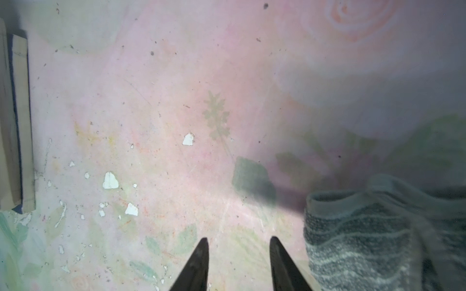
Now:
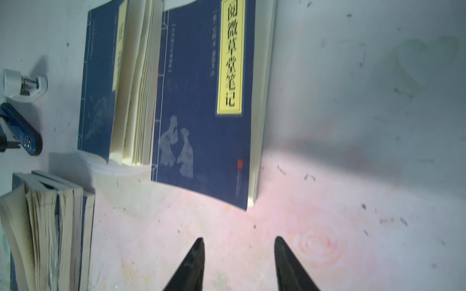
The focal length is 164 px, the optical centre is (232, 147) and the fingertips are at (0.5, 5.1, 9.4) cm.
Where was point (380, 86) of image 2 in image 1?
out of view
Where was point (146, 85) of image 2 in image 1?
out of view
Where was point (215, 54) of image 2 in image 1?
out of view
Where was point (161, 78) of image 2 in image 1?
out of view
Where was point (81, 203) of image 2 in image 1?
[4, 43]
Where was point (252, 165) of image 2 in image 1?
out of view
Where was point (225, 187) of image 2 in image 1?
out of view
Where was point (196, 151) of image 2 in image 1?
out of view
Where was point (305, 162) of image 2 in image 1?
out of view
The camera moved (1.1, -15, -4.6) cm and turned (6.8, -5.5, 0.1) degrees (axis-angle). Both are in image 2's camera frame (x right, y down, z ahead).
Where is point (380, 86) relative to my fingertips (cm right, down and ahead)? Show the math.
Same point in image 1: out of view, so can't triangulate
Depth by eye ≈ 12.8 cm
Right of the camera ≈ 11.6 cm
Down from the camera ≈ -4.5 cm
Offset = (right, down, depth) - fingertips = (11.6, -4.5, 12.8) - (0.5, 5.1, 9.4) = (11.1, -9.6, 3.4) cm
Is that point where the fingertips would close? no
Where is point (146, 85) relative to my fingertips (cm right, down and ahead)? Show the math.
Same point in image 1: out of view, so can't triangulate
Depth by eye ≈ 18.8 cm
Right of the camera ≈ -9.8 cm
Down from the camera ≈ -6.7 cm
Offset = (right, down, depth) - fingertips = (-9.8, -6.7, 18.8) - (0.5, 5.1, 9.4) = (-10.3, -11.8, 9.4) cm
Is that point where the fingertips would close? no
